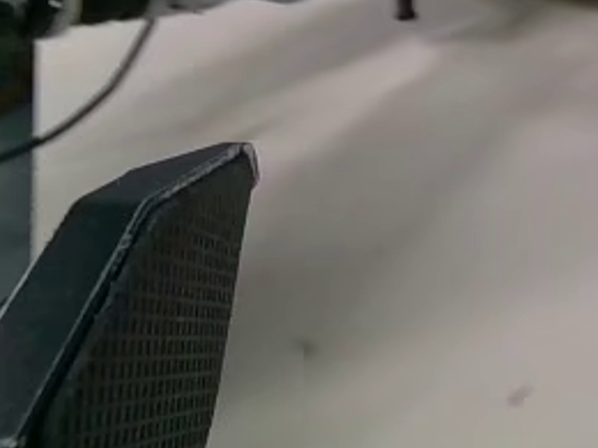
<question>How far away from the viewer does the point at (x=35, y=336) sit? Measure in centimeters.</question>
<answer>It's about 6.8 cm away.</answer>
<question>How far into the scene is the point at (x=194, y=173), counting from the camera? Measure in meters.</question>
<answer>Approximately 0.087 m.</answer>
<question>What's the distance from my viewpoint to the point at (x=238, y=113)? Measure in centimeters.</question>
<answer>The depth is 51.9 cm.</answer>
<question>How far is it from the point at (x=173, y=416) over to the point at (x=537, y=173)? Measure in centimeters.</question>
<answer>Approximately 38.2 cm.</answer>
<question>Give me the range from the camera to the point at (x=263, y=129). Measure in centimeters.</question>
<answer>50.5 cm from the camera.</answer>
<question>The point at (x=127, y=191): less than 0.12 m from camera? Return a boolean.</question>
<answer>True</answer>
